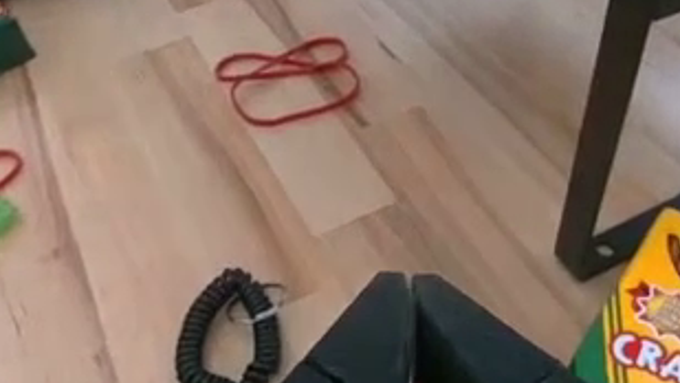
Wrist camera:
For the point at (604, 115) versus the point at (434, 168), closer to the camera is the point at (604, 115).
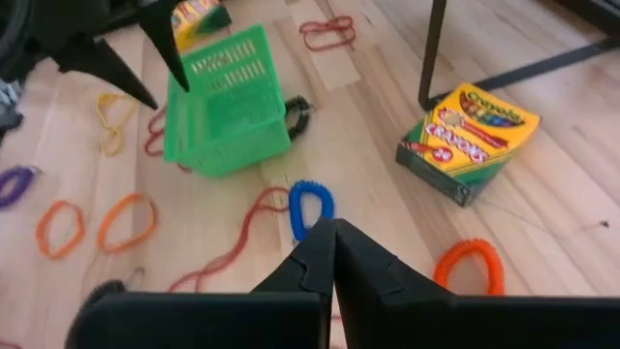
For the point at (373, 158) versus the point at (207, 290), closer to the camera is the point at (207, 290).
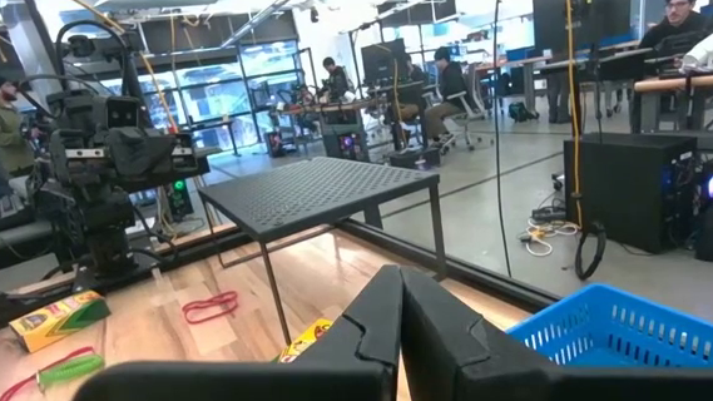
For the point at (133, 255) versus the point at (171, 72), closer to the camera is the point at (133, 255).
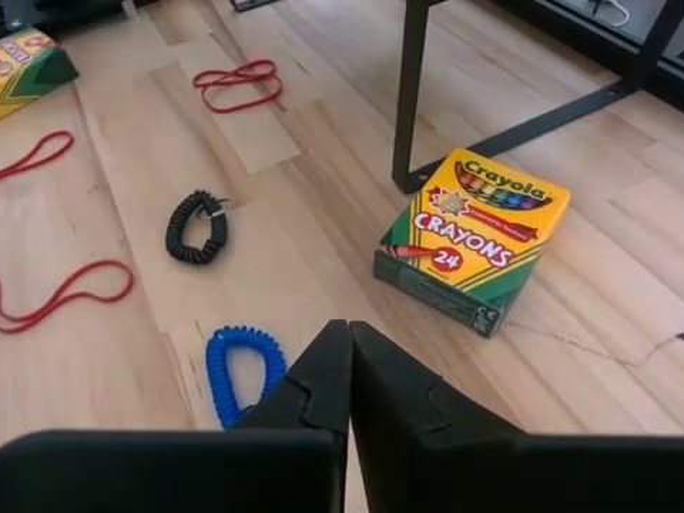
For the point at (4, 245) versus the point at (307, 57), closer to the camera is the point at (4, 245).
